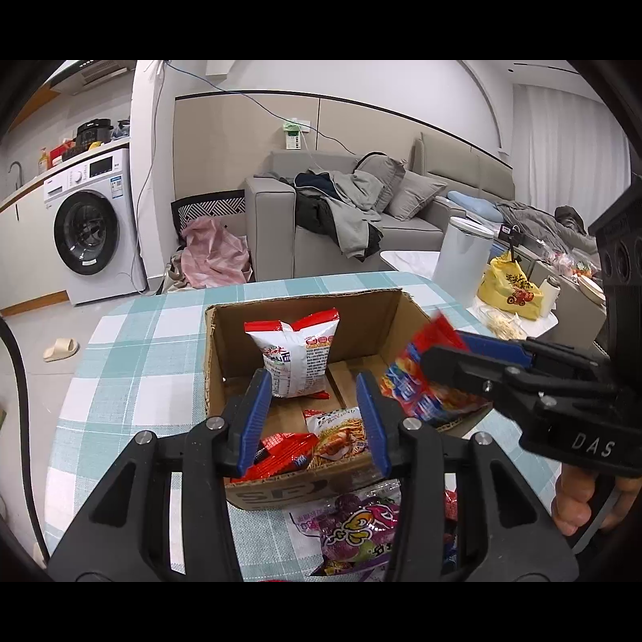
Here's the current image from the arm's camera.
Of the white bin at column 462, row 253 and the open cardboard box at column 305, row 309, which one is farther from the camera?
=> The white bin.
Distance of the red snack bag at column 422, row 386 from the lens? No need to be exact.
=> Around 18 cm.
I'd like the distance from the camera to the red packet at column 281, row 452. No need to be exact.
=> Estimated at 19 cm.
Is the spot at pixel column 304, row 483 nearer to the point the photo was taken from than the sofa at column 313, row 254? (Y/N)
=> Y
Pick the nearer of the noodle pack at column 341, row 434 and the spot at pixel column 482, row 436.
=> The spot at pixel column 482, row 436, it seems.
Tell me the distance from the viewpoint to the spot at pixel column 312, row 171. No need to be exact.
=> I'd estimate 177 cm.
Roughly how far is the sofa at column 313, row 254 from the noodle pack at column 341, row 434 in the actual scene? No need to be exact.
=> I get 142 cm.
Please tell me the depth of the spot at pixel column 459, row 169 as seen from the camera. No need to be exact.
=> About 218 cm.
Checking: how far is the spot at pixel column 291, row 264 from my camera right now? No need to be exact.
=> Close to 161 cm.
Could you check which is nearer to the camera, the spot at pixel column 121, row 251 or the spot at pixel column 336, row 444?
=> The spot at pixel column 336, row 444 is nearer.
